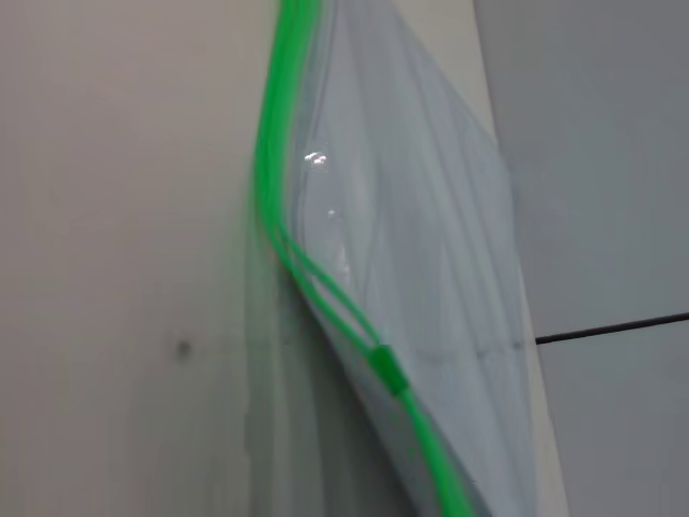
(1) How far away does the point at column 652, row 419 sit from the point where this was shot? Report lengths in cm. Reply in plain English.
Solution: Looks like 38.8 centimetres.
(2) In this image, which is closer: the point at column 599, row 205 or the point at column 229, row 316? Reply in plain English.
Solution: the point at column 229, row 316
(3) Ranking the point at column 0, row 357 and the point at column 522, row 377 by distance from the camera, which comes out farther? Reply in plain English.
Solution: Probably the point at column 522, row 377.
